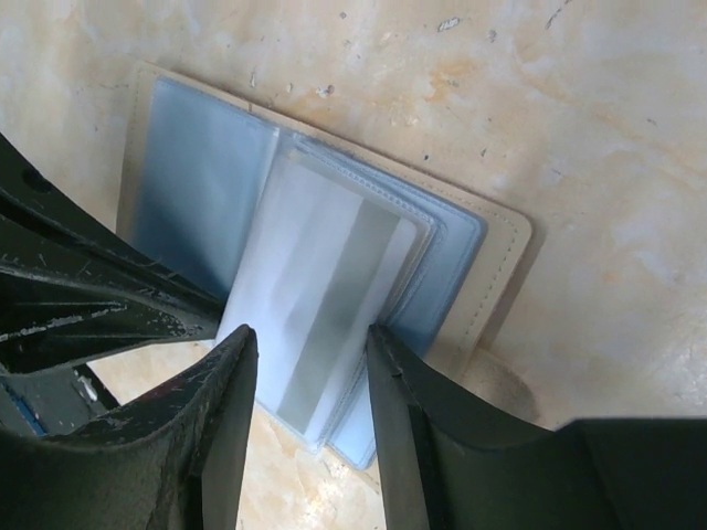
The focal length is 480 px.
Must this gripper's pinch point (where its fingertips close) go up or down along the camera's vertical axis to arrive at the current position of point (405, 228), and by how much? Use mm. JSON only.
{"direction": "up", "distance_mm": 32}

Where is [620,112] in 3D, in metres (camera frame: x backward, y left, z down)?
(-0.118, -0.064, -0.037)

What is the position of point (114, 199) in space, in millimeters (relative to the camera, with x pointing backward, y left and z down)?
(-217, 112, -31)

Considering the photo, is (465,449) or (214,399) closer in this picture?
(465,449)

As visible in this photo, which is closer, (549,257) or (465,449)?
(465,449)

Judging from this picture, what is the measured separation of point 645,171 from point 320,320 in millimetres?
100

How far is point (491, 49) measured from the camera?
13.0 centimetres

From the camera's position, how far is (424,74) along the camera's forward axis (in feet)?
0.459

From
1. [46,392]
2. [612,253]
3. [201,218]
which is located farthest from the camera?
[46,392]

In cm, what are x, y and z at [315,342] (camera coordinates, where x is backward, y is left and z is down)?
(-16.1, 1.3, 2.6)

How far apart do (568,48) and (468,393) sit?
0.090 metres

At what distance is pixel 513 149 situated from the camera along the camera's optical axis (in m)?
0.131

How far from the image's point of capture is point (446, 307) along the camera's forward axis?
145 millimetres

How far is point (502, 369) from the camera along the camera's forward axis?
14.1 centimetres

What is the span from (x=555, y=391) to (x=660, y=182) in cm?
6.0

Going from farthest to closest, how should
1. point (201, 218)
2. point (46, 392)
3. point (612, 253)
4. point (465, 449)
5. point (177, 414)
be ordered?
point (46, 392) → point (201, 218) → point (612, 253) → point (177, 414) → point (465, 449)

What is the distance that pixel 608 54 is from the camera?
11.8 centimetres

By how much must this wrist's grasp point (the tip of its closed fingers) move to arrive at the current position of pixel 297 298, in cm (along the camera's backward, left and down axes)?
(-1.3, 0.7, -1.0)

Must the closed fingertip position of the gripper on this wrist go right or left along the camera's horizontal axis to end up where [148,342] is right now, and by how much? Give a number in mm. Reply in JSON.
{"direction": "left", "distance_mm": 66}

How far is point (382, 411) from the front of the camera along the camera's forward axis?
0.112 meters

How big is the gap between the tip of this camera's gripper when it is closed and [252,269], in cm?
3.7

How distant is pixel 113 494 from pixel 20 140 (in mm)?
273

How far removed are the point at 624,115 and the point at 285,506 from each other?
18.0cm

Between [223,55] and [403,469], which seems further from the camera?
[223,55]

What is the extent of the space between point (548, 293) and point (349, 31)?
0.098m

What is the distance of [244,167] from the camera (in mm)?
172

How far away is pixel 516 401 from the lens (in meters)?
0.140
